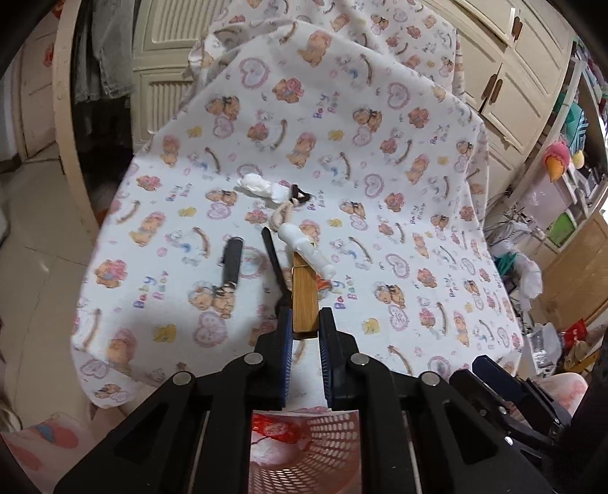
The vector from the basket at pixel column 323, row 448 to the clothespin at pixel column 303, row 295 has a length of 17.6 inches.
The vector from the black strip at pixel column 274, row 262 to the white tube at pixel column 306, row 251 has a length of 2.8 inches.
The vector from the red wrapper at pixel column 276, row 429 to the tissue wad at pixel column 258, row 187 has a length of 19.9 inches.
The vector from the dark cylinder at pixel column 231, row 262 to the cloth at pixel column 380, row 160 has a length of 9.1 inches.
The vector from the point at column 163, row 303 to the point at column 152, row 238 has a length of 2.8 inches.
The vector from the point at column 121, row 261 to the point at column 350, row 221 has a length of 10.2 inches.
